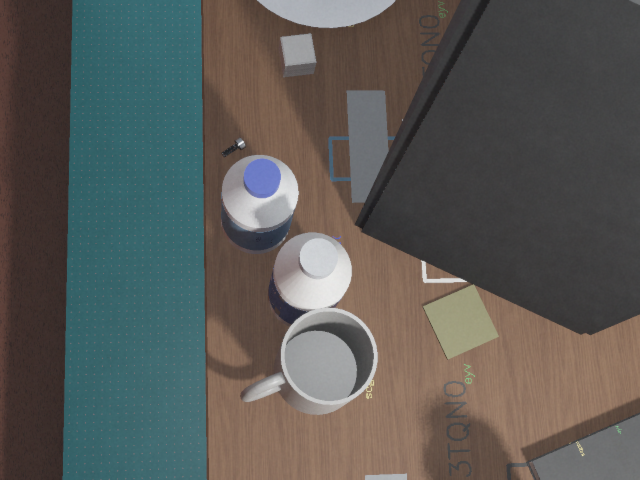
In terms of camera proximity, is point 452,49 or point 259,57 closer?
point 452,49

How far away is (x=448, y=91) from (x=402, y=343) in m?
0.371

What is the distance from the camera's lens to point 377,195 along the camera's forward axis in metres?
0.862

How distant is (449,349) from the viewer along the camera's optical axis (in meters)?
0.943

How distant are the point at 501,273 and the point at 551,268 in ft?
0.239

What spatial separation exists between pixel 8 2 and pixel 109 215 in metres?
0.598

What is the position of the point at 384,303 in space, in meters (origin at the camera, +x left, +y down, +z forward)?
(-0.060, 0.059, 0.951)

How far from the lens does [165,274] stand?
72.74 inches

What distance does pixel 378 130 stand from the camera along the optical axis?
99.1 cm

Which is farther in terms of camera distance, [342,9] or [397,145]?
[342,9]

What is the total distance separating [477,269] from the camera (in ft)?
3.006

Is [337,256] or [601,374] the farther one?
[601,374]

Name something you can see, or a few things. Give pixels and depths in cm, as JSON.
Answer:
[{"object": "mug", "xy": [320, 363], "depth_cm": 92.7}]

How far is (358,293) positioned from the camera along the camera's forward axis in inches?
37.42

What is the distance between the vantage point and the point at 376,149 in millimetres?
987

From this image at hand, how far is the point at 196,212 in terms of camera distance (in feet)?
6.171

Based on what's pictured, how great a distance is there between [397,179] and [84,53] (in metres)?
1.281

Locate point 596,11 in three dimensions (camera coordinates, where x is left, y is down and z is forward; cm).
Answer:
(-13.0, -10.8, 48.2)
